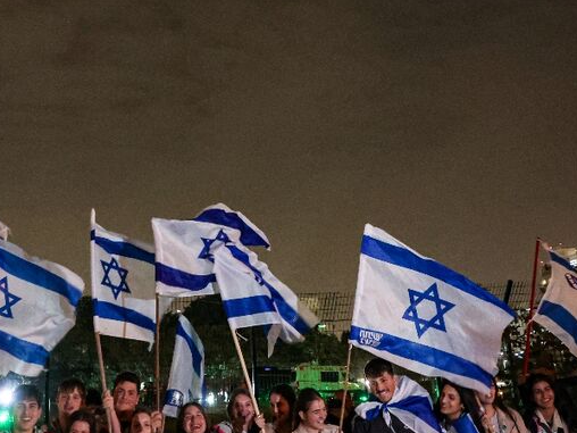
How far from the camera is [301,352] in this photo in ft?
156

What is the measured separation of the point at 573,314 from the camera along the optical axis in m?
9.49

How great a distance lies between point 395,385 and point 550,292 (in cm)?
295

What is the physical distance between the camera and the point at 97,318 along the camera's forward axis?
7.92m

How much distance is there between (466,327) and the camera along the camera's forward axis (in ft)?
25.5

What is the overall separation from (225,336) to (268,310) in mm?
34619

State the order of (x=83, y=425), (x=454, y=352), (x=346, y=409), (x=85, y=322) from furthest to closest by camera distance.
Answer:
(x=85, y=322) > (x=346, y=409) > (x=454, y=352) > (x=83, y=425)

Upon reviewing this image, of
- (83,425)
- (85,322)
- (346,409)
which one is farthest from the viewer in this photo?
(85,322)

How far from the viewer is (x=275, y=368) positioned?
20.8m

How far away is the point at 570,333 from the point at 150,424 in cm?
549

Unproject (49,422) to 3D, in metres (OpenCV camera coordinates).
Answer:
(-3.19, 2.74, 9.61)

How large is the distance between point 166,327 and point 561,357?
2616cm

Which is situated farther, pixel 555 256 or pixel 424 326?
pixel 555 256

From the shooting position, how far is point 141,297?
872 cm

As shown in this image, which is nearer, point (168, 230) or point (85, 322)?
point (168, 230)

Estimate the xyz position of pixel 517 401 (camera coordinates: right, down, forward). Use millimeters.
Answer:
(3409, 2763, 11156)

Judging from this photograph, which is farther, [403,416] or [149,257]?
[149,257]

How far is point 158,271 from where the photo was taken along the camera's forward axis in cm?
799

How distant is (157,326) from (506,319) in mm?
3808

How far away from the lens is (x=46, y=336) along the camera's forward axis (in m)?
7.29

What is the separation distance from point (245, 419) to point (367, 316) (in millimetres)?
1707

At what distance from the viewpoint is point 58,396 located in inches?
286

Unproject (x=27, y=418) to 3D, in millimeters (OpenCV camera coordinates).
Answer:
(-2297, 1781, 6334)
